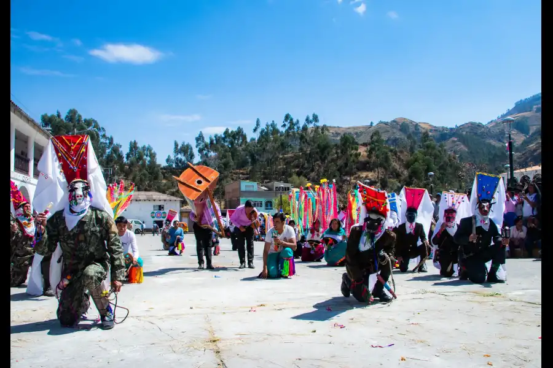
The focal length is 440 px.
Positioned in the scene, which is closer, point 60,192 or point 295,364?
point 295,364

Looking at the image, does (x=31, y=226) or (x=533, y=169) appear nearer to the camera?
(x=31, y=226)

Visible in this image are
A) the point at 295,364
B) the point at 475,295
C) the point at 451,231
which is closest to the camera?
the point at 295,364

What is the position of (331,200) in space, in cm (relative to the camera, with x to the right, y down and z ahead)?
(210, 65, 1689)

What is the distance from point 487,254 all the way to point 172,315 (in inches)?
235

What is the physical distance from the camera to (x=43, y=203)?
19.8 ft

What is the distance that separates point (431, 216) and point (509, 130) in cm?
1118

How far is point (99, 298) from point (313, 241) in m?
9.49

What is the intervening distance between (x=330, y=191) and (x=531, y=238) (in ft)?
22.8

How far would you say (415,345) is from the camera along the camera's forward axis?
4605mm

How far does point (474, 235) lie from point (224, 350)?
5902 millimetres

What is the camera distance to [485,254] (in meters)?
8.46

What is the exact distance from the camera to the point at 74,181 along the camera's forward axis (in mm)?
5477

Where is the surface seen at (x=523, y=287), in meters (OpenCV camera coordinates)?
(4.41, 1.85, 7.90)

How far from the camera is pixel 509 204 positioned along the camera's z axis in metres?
14.2

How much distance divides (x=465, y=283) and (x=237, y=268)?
5.69m

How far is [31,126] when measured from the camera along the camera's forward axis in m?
22.5

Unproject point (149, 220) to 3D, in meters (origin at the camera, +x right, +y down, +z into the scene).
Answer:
(-17.97, 5.15, 62.34)

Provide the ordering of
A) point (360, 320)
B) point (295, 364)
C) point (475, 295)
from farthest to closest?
point (475, 295) > point (360, 320) > point (295, 364)

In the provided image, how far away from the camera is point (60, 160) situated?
5.84 metres

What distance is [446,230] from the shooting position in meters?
9.61

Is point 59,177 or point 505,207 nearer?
point 59,177

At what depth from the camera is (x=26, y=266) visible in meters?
8.62
